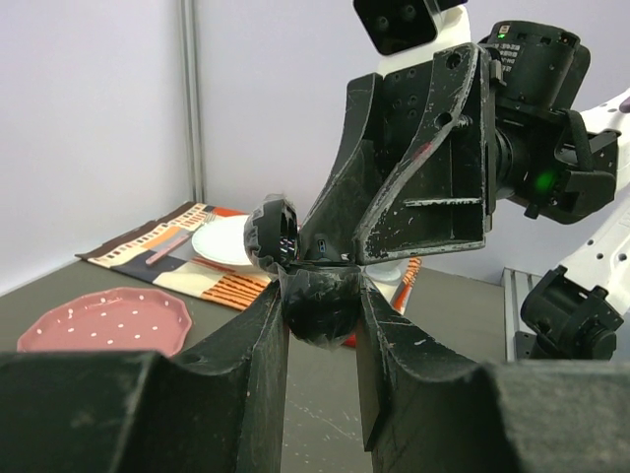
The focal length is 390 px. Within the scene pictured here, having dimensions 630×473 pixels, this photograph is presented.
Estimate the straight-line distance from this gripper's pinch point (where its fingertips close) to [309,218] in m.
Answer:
0.04

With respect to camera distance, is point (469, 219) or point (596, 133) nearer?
point (469, 219)

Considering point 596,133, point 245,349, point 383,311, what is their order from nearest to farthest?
point 245,349 → point 383,311 → point 596,133

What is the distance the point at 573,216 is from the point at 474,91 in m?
0.16

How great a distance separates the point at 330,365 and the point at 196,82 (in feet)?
2.26

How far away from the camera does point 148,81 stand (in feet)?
2.49

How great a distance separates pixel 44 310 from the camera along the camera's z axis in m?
0.54

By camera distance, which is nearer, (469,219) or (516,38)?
(469,219)

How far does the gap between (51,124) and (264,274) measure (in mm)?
415

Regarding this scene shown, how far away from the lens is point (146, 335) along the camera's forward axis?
50.1 cm

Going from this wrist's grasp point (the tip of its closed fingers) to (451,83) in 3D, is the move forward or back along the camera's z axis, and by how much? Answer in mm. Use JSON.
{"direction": "forward", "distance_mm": 36}

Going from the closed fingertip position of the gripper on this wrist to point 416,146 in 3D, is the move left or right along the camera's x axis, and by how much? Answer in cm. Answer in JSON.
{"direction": "right", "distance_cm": 4.4}

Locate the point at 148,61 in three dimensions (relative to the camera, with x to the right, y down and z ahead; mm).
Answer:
(-338, -344, 748)

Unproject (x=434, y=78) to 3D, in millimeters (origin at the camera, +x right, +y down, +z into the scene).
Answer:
(58, -80, 192)

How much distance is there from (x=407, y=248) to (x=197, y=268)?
0.56 meters

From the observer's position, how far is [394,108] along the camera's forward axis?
0.22m

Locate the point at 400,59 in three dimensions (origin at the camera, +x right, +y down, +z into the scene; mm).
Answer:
(48, -107, 231)

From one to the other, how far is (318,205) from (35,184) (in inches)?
24.49

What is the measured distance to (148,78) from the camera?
0.76 metres

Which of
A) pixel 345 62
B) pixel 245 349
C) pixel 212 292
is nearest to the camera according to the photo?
pixel 245 349

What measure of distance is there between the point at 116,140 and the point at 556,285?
754 mm

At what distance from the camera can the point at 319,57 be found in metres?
0.74

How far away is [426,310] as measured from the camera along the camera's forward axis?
61.6 cm

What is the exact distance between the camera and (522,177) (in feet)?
0.92

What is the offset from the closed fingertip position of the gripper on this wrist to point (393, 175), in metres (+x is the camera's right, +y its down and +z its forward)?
(0.032, -0.047, 0.024)

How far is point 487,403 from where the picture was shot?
0.110 feet

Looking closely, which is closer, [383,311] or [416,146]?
[383,311]
